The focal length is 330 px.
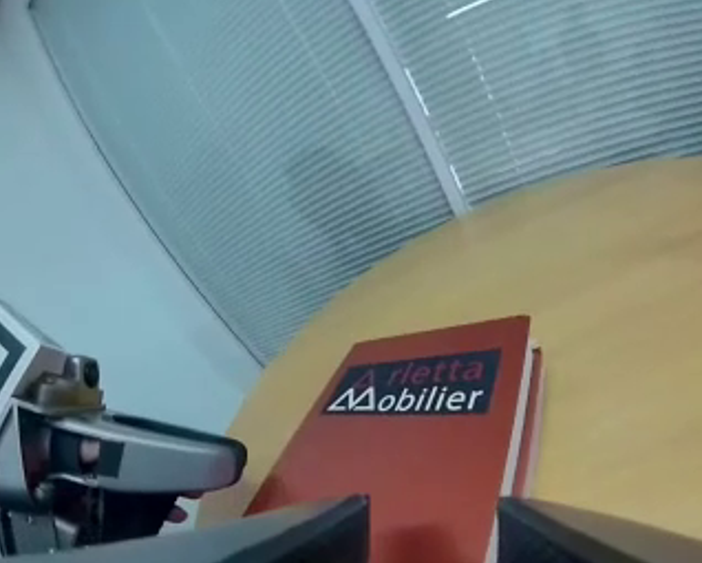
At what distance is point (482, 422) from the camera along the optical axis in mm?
161

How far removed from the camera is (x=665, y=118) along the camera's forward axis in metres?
0.52

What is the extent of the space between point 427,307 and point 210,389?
1.21 m

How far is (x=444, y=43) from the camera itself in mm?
672

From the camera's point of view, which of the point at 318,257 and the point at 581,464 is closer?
the point at 581,464

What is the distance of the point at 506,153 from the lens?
29.05 inches

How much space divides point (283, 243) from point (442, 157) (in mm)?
588

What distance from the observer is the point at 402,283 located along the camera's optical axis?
60.9cm

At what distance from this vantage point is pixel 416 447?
172 mm

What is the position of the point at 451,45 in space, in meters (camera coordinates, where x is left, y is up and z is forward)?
(-0.202, 0.551, 0.668)

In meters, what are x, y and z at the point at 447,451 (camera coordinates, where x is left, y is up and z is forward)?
(-0.049, -0.092, 0.158)

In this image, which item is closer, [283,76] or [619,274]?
[619,274]

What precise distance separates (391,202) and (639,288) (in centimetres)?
72.7

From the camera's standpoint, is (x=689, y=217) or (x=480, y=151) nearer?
(x=689, y=217)

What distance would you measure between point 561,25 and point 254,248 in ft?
3.59

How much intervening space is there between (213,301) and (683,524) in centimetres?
152.9

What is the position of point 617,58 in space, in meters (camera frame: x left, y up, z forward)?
(-0.545, 0.522, 0.519)

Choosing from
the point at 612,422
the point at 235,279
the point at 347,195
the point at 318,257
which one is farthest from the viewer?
the point at 235,279

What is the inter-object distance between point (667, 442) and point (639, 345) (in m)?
0.10

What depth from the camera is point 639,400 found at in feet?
0.56

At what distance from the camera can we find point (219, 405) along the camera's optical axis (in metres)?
1.37

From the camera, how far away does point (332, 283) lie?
45.06 inches

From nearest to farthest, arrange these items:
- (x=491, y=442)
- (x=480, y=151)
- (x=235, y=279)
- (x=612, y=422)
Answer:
(x=491, y=442) < (x=612, y=422) < (x=480, y=151) < (x=235, y=279)
